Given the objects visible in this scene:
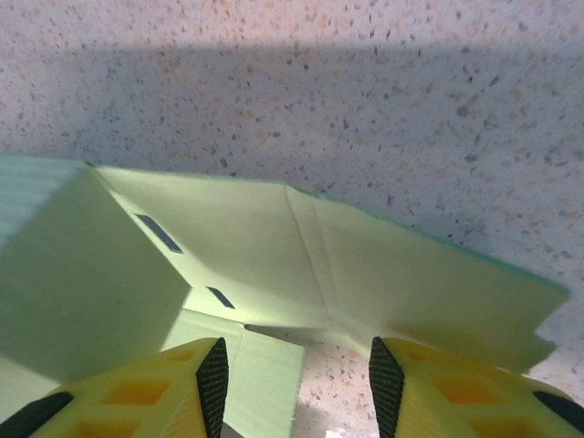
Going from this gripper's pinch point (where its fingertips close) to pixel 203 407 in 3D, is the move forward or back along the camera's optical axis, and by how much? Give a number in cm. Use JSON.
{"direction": "back", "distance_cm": 2.0}

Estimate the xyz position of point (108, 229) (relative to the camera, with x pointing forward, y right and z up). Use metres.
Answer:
(0.081, -0.042, -0.002)

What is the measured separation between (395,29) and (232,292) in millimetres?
119

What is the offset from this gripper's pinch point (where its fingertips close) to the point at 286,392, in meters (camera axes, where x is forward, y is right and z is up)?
(0.040, -0.004, -0.029)

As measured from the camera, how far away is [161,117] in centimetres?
17.9

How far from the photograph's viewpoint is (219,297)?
0.135m

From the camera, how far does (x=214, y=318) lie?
157mm

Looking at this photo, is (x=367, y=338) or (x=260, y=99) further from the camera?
(x=260, y=99)

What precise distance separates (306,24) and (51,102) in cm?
16.1

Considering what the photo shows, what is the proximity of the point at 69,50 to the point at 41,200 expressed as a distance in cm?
18.7

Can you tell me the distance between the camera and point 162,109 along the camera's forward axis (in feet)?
0.589

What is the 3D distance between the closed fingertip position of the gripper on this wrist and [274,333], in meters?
0.059

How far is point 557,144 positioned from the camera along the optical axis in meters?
0.118

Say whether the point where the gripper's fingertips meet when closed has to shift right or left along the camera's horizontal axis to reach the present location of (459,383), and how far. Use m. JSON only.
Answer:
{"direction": "right", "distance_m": 0.031}

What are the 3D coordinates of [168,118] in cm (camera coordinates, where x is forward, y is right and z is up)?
(17.8, -6.2, 5.2)

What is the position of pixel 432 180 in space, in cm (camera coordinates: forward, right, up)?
(13.1, 5.1, 1.6)

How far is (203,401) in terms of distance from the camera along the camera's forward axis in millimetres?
73

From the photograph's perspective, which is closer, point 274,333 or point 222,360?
point 222,360

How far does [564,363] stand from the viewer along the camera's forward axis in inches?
4.48

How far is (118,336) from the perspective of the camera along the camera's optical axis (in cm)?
8.3

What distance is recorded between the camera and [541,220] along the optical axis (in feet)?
0.388

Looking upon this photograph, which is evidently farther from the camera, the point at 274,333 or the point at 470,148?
the point at 274,333

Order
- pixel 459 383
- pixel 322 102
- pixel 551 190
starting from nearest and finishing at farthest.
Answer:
pixel 459 383
pixel 551 190
pixel 322 102

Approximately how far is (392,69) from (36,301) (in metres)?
0.136

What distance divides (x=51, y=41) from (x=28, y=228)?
207 millimetres

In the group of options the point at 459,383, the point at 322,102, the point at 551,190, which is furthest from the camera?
the point at 322,102

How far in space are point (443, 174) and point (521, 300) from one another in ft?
0.232
